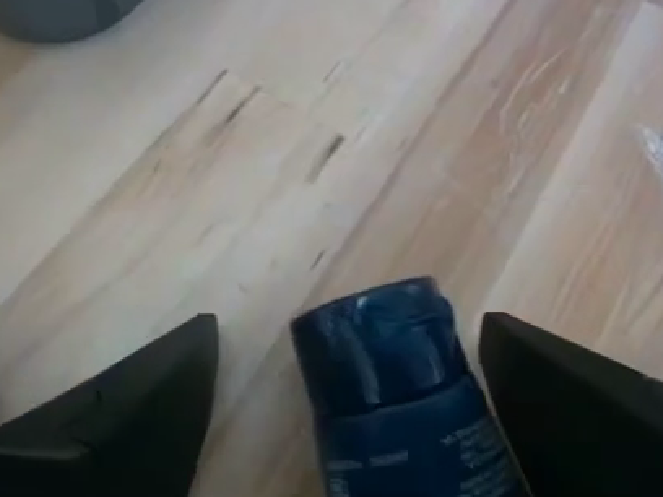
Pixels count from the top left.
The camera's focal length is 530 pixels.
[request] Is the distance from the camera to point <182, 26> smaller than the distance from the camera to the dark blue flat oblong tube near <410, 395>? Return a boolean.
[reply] False
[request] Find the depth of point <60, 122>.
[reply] 122 mm
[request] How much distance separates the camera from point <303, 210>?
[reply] 120 mm
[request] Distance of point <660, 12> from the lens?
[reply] 155 mm
